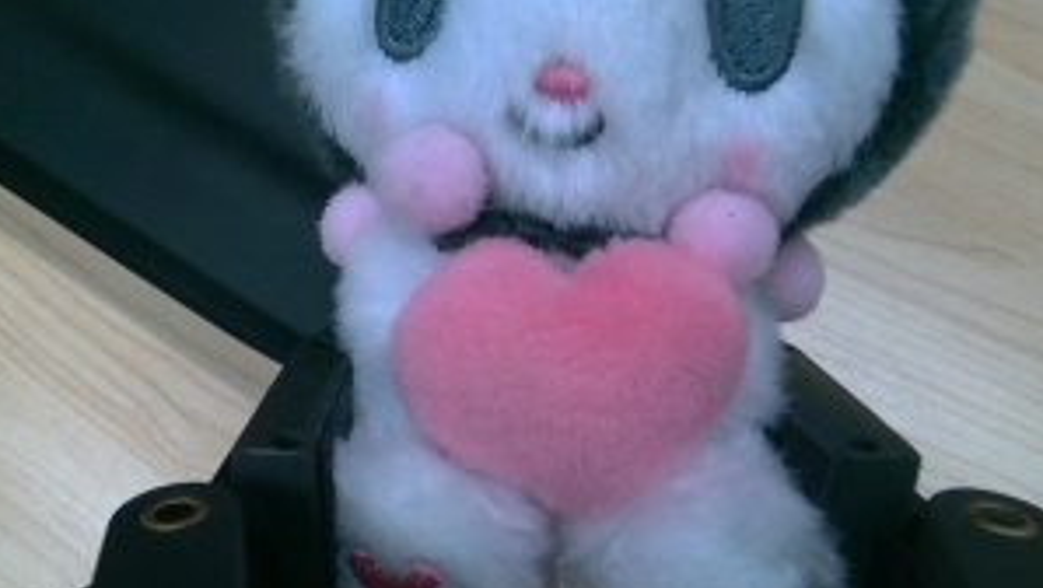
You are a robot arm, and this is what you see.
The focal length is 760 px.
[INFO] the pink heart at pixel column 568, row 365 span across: 2.7 cm
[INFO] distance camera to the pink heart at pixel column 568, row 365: 5.8 cm
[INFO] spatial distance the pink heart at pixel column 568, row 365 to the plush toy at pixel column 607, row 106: 2.0 cm
